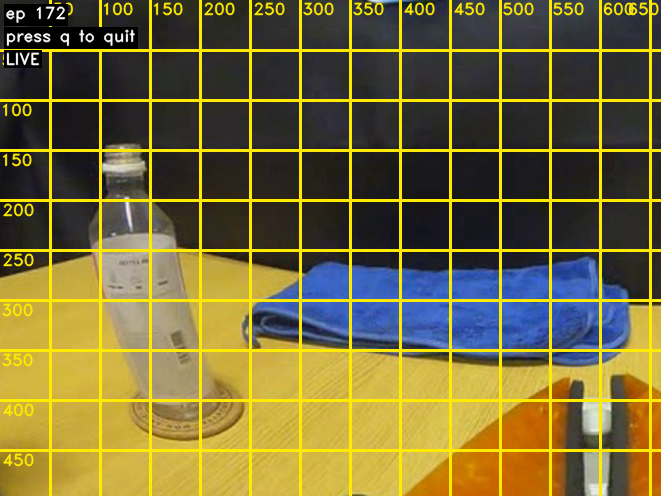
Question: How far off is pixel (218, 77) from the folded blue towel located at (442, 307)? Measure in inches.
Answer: roughly 17.5 inches

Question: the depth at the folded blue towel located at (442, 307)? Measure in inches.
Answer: roughly 18.1 inches

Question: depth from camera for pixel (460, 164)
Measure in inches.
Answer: roughly 19.9 inches

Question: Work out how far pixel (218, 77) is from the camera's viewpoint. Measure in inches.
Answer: roughly 25.2 inches

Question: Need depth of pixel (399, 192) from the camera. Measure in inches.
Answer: roughly 21.8 inches

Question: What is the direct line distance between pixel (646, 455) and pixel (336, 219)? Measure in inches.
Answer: roughly 21.1 inches

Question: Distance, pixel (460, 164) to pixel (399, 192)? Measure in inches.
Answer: roughly 3.2 inches

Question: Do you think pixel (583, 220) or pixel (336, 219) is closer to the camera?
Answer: pixel (583, 220)

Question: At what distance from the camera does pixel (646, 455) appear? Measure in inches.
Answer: roughly 3.5 inches

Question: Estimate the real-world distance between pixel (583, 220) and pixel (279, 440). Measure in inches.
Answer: roughly 14.8 inches

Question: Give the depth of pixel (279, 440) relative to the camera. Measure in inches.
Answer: roughly 12.9 inches

